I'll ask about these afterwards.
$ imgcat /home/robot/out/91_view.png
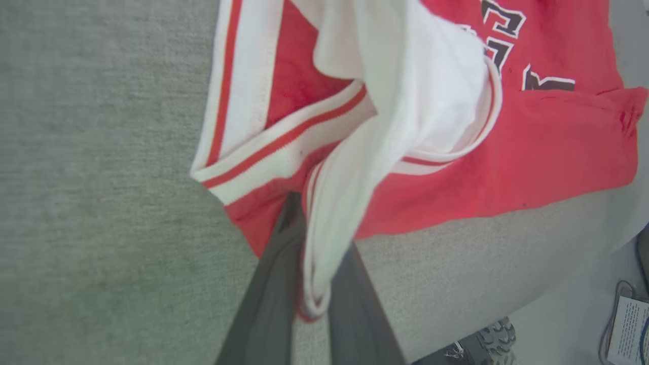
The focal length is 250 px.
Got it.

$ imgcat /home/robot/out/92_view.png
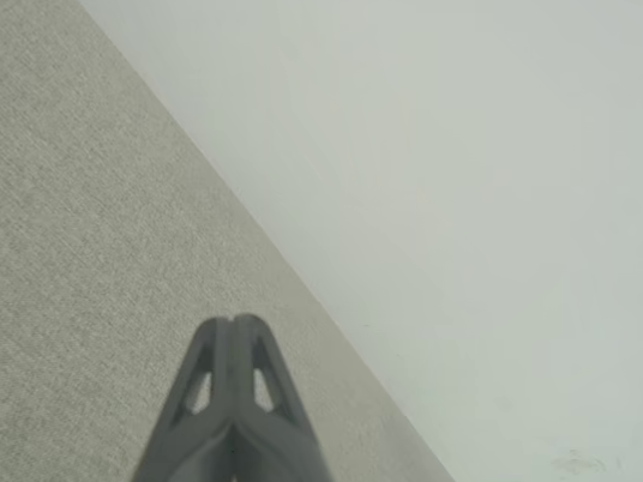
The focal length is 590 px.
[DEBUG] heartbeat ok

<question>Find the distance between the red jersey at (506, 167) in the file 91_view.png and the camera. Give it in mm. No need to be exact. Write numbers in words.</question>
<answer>one hundred seventy millimetres</answer>
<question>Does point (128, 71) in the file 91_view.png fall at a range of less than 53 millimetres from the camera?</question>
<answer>nope</answer>
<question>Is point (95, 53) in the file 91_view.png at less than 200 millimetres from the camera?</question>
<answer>yep</answer>
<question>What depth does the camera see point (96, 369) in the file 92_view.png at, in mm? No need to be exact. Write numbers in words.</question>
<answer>two hundred twenty-six millimetres</answer>
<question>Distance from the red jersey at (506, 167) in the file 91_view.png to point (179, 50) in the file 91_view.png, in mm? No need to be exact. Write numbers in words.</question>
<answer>two hundred three millimetres</answer>
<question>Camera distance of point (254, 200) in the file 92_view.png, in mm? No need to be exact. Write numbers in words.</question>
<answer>six hundred seventy-one millimetres</answer>
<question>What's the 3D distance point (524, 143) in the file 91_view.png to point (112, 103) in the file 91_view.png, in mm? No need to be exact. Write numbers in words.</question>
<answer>two hundred thirty-eight millimetres</answer>
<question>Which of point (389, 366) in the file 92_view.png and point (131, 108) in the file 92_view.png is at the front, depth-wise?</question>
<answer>point (131, 108) in the file 92_view.png</answer>
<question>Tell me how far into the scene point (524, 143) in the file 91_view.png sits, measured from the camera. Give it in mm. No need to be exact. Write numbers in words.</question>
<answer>one hundred seventy-six millimetres</answer>
